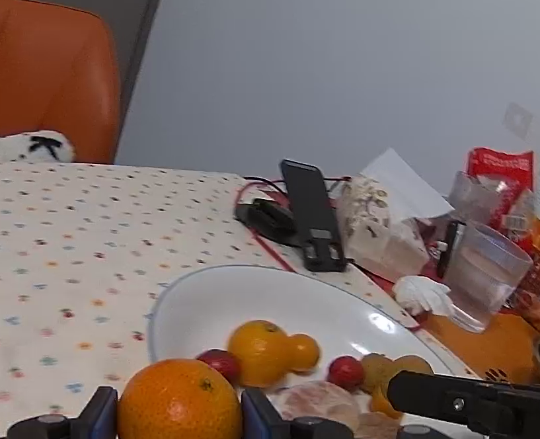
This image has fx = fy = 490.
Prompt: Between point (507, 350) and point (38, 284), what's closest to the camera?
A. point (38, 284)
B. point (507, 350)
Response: A. point (38, 284)

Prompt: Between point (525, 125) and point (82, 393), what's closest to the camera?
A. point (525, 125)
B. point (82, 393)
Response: B. point (82, 393)

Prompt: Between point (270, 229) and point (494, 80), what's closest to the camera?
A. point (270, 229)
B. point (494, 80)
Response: A. point (270, 229)

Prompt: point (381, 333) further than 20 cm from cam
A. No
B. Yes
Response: B. Yes

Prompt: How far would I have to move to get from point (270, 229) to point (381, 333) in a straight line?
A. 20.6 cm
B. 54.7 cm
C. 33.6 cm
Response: A. 20.6 cm

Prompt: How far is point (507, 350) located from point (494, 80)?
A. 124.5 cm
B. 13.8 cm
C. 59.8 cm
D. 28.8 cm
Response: C. 59.8 cm

